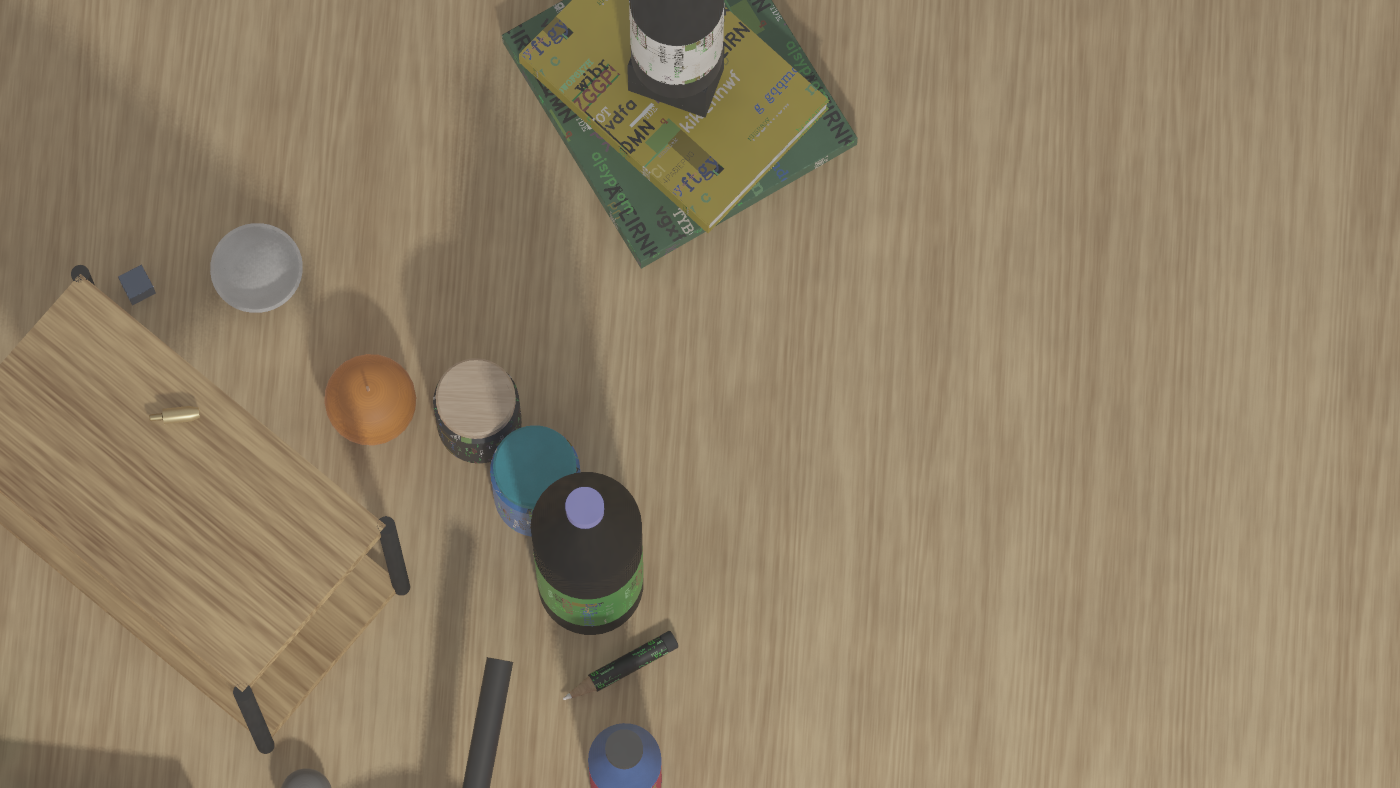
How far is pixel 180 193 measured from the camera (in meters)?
4.71

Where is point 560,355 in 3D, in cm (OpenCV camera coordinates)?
(-11.7, -3.2, 467.5)

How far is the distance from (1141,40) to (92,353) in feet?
3.13

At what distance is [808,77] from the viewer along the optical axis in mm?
4707

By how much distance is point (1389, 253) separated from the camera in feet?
15.41

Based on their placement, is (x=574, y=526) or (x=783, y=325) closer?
(x=574, y=526)

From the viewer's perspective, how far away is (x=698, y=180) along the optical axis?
4.66m

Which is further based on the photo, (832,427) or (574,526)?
(832,427)

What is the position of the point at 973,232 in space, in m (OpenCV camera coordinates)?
(0.231, -0.136, 4.700)

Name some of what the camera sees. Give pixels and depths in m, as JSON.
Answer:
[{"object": "marker", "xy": [626, 665], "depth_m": 4.599}, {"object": "bottle", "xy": [625, 758], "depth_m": 4.413}]

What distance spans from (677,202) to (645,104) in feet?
0.28

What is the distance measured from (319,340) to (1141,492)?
700mm

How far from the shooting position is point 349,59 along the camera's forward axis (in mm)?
4732

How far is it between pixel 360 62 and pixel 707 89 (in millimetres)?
323

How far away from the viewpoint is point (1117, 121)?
15.494 ft

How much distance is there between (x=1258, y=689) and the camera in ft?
15.13

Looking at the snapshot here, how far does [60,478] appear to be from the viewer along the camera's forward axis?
4.39 m
